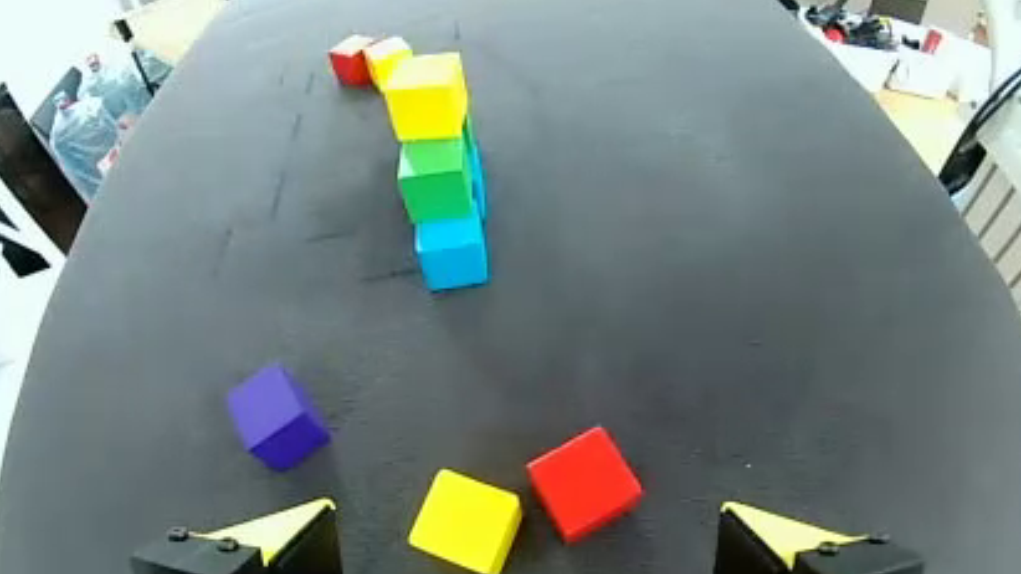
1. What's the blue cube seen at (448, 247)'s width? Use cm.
3.2 centimeters.
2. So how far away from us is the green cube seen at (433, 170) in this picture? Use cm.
22.0 centimeters.
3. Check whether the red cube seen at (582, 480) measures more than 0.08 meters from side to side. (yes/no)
No.
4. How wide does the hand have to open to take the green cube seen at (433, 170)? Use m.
0.032 meters.
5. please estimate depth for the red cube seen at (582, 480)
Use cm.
17.8 centimeters.
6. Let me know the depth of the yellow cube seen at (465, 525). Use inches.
6.7 inches.
